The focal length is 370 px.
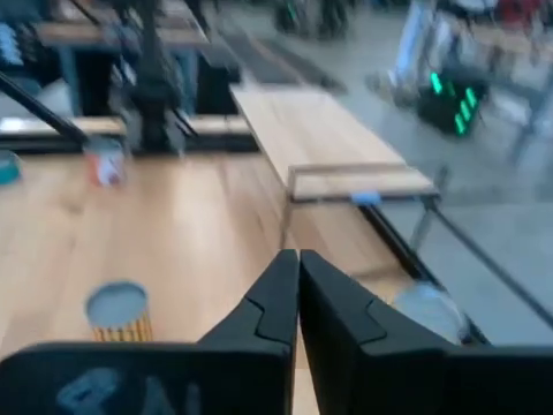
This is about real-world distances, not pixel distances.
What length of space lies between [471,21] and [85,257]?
14.084 ft

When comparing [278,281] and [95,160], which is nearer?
[278,281]

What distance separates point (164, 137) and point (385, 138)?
290.1 cm

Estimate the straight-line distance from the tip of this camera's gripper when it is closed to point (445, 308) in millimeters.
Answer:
326

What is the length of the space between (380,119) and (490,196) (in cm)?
146.3

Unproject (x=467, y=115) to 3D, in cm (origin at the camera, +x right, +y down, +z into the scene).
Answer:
(175.5, -84.6, 347.7)

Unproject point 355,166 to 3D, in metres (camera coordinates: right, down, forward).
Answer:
(0.106, -0.055, 0.505)

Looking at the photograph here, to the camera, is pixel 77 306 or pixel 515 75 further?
pixel 515 75

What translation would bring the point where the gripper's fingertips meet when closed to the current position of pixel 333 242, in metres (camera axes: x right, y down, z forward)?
(0.085, 0.038, 0.490)

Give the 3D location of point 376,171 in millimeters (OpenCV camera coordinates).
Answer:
(132, -49, 500)

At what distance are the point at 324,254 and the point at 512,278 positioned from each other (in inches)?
70.13

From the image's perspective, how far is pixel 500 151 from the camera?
337.9cm

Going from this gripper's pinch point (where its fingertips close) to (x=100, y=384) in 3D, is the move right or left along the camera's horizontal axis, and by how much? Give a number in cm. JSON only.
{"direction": "left", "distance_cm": 2.1}

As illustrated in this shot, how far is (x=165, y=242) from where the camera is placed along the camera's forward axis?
0.553 m

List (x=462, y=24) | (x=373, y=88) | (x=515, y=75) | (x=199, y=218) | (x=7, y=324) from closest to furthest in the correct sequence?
(x=7, y=324) → (x=199, y=218) → (x=515, y=75) → (x=462, y=24) → (x=373, y=88)

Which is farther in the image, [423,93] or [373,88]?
[373,88]

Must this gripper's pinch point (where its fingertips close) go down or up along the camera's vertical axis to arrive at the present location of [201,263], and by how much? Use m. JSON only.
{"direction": "down", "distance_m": 0.062}

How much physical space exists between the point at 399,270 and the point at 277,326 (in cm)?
53.7

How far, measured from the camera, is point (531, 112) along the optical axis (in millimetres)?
3052

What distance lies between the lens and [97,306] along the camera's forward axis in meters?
0.379

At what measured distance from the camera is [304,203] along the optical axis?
42.9 centimetres

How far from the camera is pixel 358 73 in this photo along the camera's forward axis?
5.057 metres

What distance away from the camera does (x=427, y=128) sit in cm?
369.7

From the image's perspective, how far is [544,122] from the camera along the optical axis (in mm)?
3322

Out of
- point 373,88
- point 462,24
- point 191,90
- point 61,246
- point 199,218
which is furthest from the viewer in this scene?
point 373,88

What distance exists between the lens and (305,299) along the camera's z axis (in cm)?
8.9

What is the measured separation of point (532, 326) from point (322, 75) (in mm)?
3813
